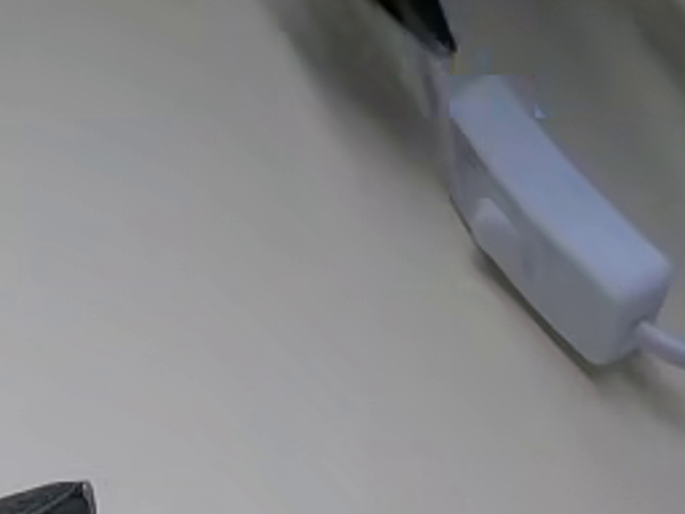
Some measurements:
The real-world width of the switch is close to 2.4 cm.
